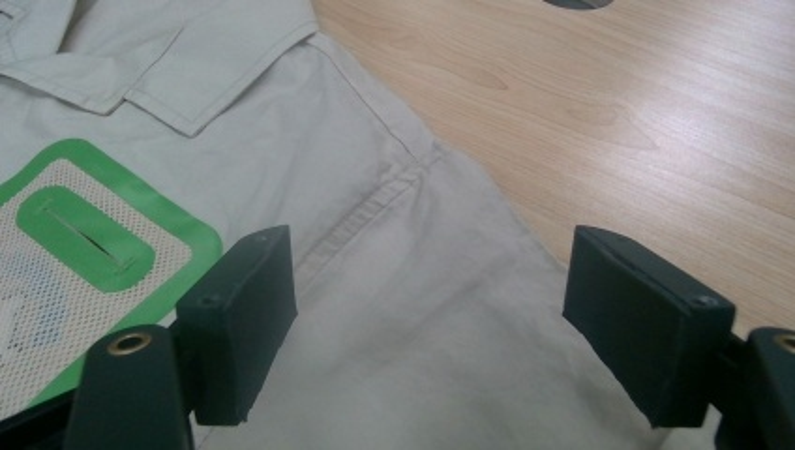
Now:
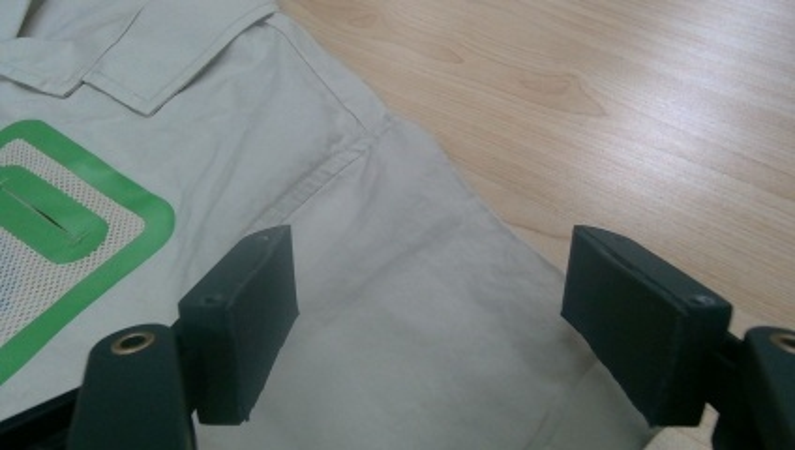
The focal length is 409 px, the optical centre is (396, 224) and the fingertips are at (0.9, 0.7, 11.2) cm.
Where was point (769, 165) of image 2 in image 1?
out of view
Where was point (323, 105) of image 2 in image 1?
[371, 132]
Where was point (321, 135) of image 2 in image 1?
[371, 164]
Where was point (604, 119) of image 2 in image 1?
[655, 152]
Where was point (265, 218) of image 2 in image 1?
[317, 251]
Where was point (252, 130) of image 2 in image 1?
[300, 156]
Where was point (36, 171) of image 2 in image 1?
[81, 193]
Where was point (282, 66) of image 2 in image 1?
[327, 89]
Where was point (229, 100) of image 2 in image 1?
[275, 123]
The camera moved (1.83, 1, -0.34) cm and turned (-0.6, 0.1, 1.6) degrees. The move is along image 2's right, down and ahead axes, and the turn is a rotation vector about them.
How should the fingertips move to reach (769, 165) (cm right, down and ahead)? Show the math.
Same point in image 1: out of view, so can't triangulate
Estimated depth ≈ 15.4 cm
Right of the camera ≈ 14.2 cm
Down from the camera ≈ -2.2 cm
From the fingertips = (right, down, depth) - fingertips = (14.2, -2.2, 15.4) - (0.9, 0.7, 11.2) = (13.3, -2.9, 4.2) cm
Between the fingers? no
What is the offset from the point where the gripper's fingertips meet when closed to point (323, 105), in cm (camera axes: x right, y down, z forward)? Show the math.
Same point in image 1: (371, 132)
Lens distortion: small
Corrected for the turn = (371, 132) rotated by (0.6, -0.1, -1.6) degrees = (368, 128)
Disparity in x = 368 - 323 = 45 px
Pixels from centre = 368 - 396 = -28 px
Depth = (focal length * move right - pixels from centre * move ahead) / disparity = (409 * 1.83 - (-28) * (-0.34)) / 45 = (748.47 - 9.52) / 45 = 738.95 / 45 = 16.4 cm
Right of the camera = (x - centre x) * depth / focal length = (323 - 396) * 16.4 / 409 = -2.9 cm
Down from the camera = (y - centre y) * depth / focal length = (105 - 224) * 16.4 / 409 = -4.8 cm
From the fingertips = (right, down, depth) - fingertips = (-2.9, -4.8, 16.4) - (0.9, 0.7, 11.2) = (-3.8, -5.5, 5.2) cm
Between the fingers? no
